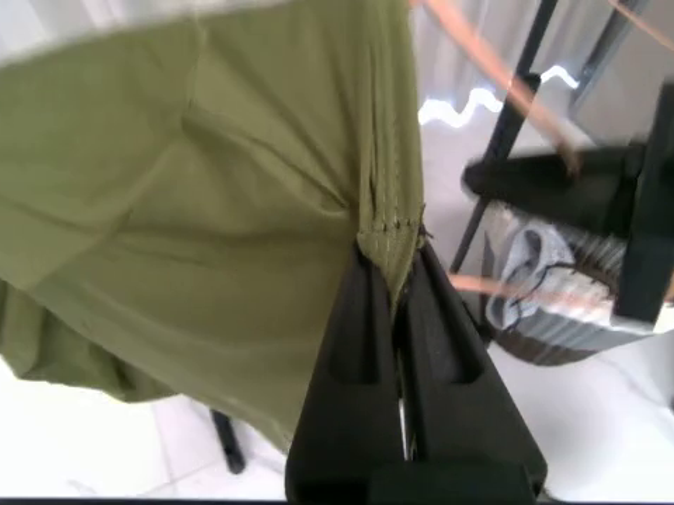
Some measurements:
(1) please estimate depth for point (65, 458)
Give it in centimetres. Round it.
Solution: 112 centimetres or so.
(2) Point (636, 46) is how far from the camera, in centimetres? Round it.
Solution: The camera is 149 centimetres from point (636, 46).
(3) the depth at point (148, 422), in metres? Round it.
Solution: About 1.16 metres from the camera.
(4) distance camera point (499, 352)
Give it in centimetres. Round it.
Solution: The depth is 125 centimetres.
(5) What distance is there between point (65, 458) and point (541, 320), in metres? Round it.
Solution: Approximately 1.19 metres.
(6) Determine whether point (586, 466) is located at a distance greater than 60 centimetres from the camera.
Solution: Yes
